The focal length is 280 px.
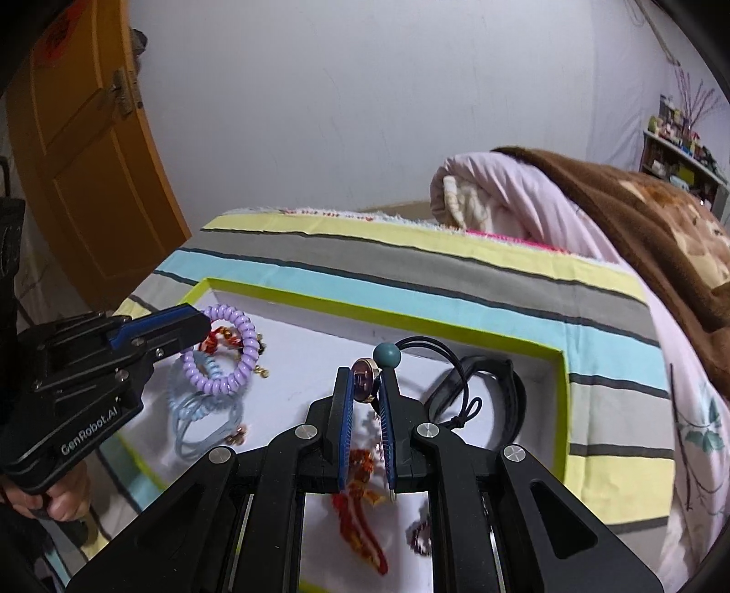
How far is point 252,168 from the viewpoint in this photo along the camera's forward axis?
1.04 metres

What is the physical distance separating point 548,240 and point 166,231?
3.603 ft

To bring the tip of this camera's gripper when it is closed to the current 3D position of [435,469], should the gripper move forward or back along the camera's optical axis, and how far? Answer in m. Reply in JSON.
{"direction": "back", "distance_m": 0.064}

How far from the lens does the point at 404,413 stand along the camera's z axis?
88mm

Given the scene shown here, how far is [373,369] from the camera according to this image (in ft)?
0.39

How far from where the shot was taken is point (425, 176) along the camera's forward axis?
114.7 centimetres

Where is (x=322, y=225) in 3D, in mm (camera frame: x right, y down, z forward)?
(-47, -93, 313)

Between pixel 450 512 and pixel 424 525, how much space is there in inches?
3.29

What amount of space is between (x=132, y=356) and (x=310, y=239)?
0.23m

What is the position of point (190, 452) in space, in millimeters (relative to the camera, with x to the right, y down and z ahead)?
(-113, 96, 141)

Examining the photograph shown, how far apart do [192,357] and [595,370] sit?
0.26 m

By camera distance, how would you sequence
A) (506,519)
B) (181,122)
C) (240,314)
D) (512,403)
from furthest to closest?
(181,122)
(240,314)
(512,403)
(506,519)

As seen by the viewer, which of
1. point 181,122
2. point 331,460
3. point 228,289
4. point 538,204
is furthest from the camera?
point 181,122

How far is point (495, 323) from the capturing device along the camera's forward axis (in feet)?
0.62

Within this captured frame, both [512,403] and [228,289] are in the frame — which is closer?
[512,403]

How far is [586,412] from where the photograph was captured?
0.13m

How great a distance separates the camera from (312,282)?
245mm

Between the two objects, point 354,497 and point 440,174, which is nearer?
point 354,497

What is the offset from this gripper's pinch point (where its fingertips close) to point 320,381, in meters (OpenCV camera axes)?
(-0.028, 0.011, 0.044)

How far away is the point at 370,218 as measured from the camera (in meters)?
0.31

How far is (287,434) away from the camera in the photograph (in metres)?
0.08

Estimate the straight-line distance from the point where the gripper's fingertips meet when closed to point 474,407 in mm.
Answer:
71

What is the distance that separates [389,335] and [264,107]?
112.6 centimetres

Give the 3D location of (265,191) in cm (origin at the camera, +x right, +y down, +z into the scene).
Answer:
(-43.5, -51.0, 111.9)

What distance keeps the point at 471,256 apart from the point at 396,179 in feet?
3.42

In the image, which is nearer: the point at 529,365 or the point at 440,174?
the point at 529,365

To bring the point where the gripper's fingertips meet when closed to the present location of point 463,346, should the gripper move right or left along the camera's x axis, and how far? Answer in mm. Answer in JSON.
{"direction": "right", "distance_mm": 58}
